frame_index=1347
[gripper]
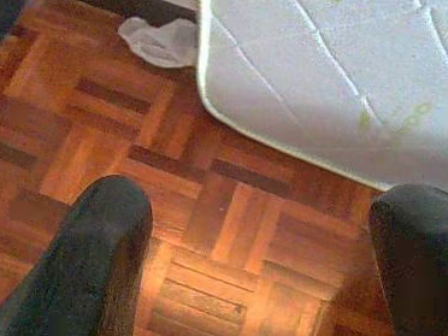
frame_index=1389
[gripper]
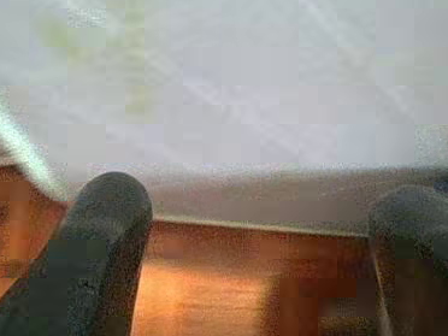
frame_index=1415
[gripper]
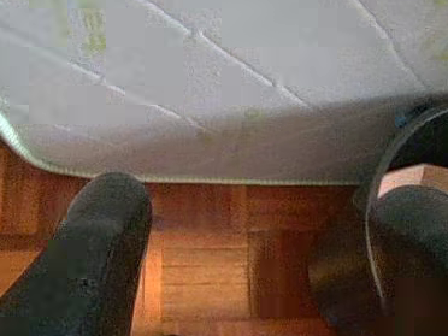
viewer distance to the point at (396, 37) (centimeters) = 37.1
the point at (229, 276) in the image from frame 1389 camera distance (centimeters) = 71.7
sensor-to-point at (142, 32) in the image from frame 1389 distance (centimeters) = 29.3
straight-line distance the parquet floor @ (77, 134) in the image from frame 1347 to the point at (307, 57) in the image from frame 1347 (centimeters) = 40.0
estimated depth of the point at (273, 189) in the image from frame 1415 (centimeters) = 73.1
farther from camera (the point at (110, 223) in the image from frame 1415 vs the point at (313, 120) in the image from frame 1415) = point at (313, 120) in the image from frame 1415
